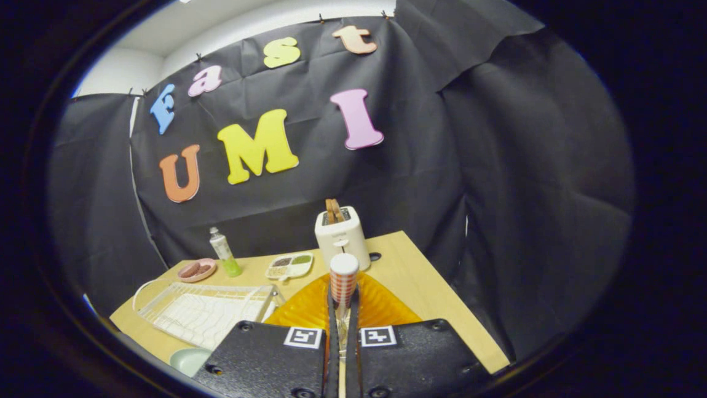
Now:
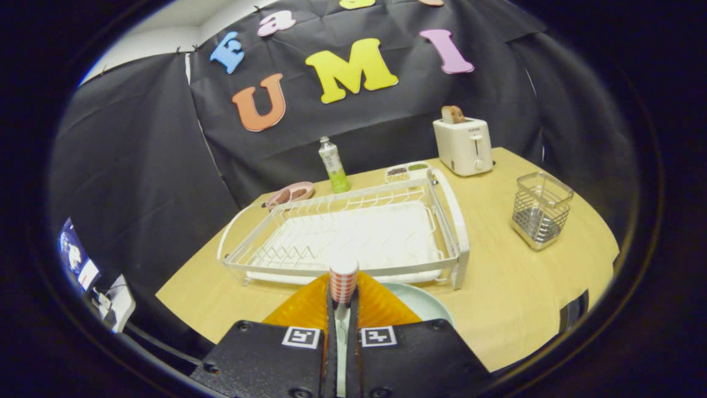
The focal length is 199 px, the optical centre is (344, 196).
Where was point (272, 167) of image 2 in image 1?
[189, 237]
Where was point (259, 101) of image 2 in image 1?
[179, 171]
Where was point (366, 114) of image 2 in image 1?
[267, 198]
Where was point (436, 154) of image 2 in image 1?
hidden
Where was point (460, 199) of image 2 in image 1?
hidden
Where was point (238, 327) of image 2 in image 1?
on the gripper
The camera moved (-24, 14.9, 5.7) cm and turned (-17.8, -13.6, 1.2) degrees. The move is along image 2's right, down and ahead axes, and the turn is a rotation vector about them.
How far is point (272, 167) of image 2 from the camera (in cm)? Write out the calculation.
Same point in image 1: (189, 237)
Lens distortion: too large to triangulate
Depth ≈ 93.4 cm
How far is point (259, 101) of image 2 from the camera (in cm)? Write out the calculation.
Same point in image 1: (179, 171)
Lens distortion: too large to triangulate
Depth ≈ 77.8 cm
